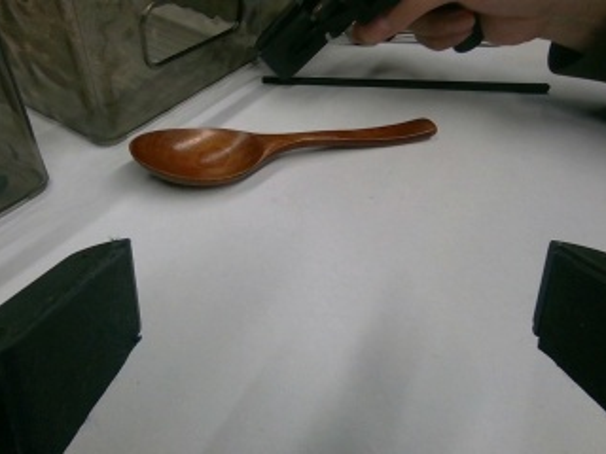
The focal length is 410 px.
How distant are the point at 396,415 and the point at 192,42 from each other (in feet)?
0.71

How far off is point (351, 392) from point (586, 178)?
22.1 cm

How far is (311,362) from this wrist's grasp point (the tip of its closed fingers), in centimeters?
5.8

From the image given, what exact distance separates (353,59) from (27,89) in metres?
0.23

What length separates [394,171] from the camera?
0.784 feet

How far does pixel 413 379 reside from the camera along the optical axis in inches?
6.04

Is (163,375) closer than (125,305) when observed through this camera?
No

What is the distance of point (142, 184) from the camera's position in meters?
0.20

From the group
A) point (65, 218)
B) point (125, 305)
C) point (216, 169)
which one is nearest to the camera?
point (125, 305)

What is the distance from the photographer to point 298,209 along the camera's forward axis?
0.21 meters

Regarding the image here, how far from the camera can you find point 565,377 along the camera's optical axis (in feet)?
0.53

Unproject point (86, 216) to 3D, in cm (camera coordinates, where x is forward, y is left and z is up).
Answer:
(18.3, 9.7, 0.5)

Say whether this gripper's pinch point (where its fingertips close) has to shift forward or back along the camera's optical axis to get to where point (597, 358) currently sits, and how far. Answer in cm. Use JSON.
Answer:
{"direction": "back", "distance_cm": 4.2}

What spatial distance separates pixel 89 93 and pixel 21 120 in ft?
0.12

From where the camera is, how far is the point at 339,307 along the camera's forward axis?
0.17m

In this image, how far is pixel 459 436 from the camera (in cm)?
14.1

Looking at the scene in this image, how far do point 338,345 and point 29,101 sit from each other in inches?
8.21

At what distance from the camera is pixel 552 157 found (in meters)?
0.27

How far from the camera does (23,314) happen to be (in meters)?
0.06

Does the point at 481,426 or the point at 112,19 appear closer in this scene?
the point at 481,426

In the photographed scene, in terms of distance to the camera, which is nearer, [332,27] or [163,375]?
[163,375]

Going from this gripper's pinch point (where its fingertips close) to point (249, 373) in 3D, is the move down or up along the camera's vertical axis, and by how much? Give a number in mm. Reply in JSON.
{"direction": "down", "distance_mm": 45}

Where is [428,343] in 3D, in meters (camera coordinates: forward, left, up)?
(0.165, -0.050, -0.047)

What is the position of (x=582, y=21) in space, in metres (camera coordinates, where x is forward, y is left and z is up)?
(0.265, -0.181, 0.133)

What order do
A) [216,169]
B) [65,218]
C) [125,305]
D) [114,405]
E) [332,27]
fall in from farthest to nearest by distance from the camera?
[332,27] → [216,169] → [65,218] → [114,405] → [125,305]

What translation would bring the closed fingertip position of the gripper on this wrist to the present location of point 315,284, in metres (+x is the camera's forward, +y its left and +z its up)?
(0.063, 0.003, -0.017)

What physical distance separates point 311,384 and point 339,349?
18 millimetres
